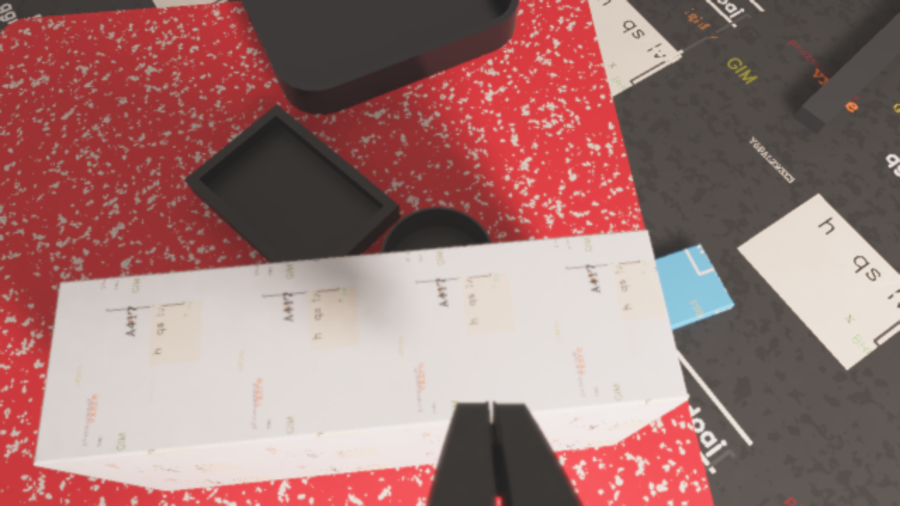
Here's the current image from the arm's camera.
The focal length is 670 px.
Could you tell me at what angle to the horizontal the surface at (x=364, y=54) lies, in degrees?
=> 0 degrees
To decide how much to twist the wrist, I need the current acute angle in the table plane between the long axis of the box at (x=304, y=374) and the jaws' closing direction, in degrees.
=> 7 degrees
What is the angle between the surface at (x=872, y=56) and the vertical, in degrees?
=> 90 degrees
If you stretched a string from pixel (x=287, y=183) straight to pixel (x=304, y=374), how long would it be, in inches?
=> 6 in
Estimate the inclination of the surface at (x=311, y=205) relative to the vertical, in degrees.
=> 90 degrees
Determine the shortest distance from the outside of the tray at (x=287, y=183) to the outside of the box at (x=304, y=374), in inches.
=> 1 in
